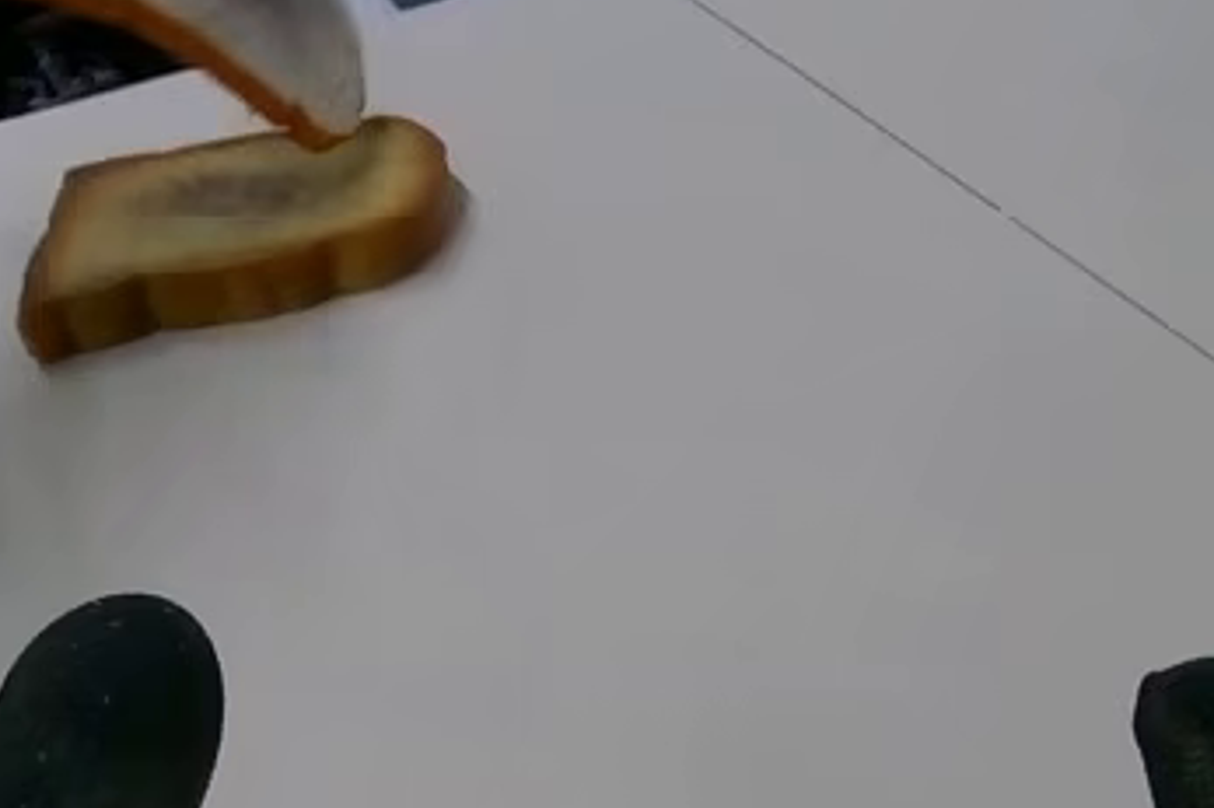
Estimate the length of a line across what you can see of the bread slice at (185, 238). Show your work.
True size ≈ 13.8 cm
Endpoints: (30, 271), (451, 183)
Size in the image = sqrt((451 - 30)^2 + (271 - 183)^2) = 430 px
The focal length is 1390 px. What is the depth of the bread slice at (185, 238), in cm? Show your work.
Distance = focal length * true size / size in the image = 1390 * 13.8 / 430 = 44.6 cm
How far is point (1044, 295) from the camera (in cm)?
37.8
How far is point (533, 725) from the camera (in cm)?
28.8
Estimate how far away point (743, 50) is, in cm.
53.9
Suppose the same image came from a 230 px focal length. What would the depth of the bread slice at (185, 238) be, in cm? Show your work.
Distance = focal length * true size / size in the image = 230 * 13.8 / 430 = 7.4 cm
